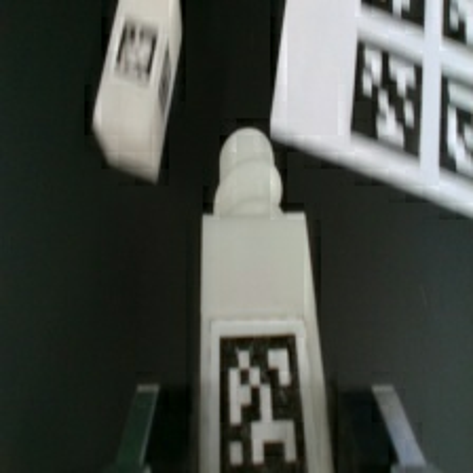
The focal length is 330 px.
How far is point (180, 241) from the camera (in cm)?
20.4
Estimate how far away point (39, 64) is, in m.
0.216
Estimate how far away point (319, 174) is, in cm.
21.9
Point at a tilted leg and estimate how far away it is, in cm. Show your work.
Location: (138, 85)
Opposite edges: (100, 80), (171, 92)
Apparent size = √((171 − 100)² + (92 − 80)²) = 72 px
True size ≈ 4.1 cm
Depth = focal length × true size / apparent size = 330 × 4.1 / 72 = 18.8 cm
